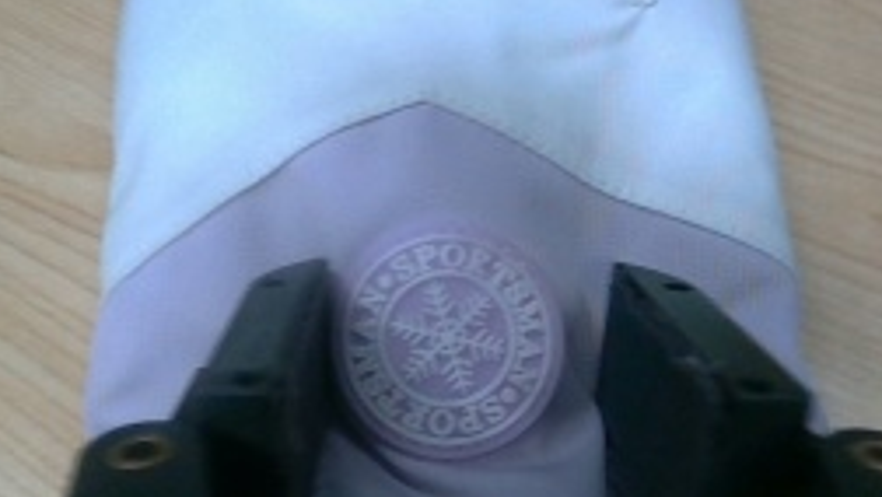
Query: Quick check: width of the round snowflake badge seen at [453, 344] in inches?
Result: 1.0 inches
